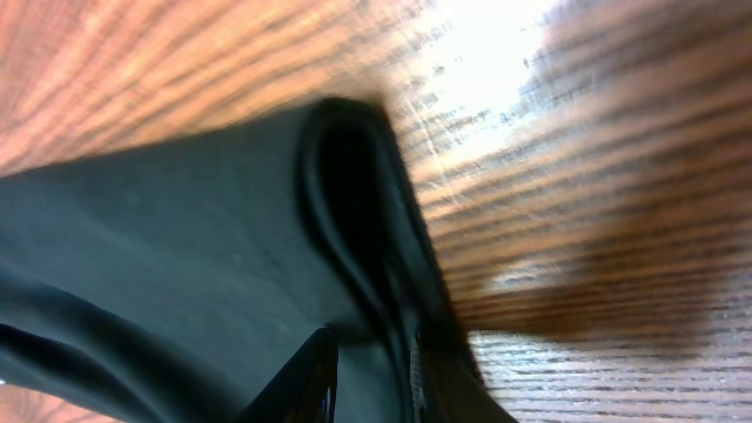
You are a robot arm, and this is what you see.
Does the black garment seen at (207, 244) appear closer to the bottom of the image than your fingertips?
no
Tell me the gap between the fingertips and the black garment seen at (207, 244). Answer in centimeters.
7
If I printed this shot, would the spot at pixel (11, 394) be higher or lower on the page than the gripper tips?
lower
